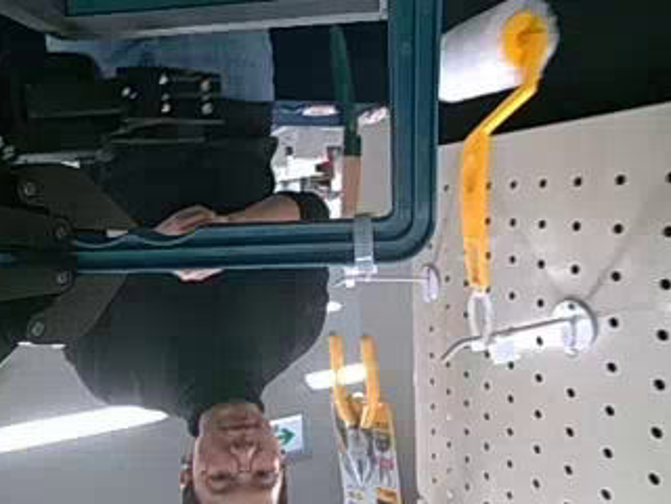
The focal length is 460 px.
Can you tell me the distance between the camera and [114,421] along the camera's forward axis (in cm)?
273.2

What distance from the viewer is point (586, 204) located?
11.50 inches

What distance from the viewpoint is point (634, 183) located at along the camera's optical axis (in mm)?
262

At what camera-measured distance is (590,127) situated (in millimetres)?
286

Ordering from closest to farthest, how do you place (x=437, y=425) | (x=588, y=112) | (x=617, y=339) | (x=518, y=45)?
(x=518, y=45)
(x=617, y=339)
(x=588, y=112)
(x=437, y=425)

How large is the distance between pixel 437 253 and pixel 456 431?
0.177 metres

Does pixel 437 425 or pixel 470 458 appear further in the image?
pixel 437 425

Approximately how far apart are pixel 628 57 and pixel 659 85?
1.11 inches

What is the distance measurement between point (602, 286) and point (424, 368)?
0.244 metres

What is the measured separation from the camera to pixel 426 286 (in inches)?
18.35

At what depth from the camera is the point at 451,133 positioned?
450 mm

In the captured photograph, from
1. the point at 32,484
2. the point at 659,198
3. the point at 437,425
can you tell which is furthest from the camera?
the point at 32,484

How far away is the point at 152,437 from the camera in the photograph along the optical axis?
2.815 metres

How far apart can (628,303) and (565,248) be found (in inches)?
2.11

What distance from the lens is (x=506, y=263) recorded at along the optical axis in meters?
0.362

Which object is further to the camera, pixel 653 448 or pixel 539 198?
pixel 539 198

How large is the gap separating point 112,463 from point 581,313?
311.2cm

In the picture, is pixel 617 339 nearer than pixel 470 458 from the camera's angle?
Yes

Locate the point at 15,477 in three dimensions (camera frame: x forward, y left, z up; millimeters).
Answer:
(2523, 1833, -1296)

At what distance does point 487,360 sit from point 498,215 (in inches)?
4.94

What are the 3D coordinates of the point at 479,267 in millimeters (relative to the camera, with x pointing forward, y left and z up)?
(280, -88, -10)

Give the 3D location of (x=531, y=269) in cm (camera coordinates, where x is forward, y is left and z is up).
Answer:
(34.0, -14.5, -1.3)

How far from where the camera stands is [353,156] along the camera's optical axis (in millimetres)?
423
